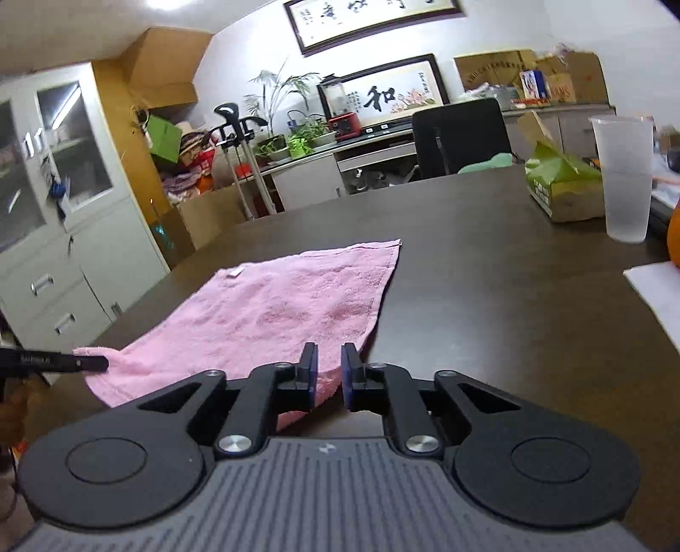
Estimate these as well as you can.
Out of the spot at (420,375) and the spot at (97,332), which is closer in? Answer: The spot at (420,375).
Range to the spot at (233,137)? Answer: 1.516 meters.
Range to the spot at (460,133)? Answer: 1.222 meters.
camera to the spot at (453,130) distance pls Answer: 1.233 meters.
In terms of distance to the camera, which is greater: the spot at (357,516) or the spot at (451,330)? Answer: The spot at (451,330).
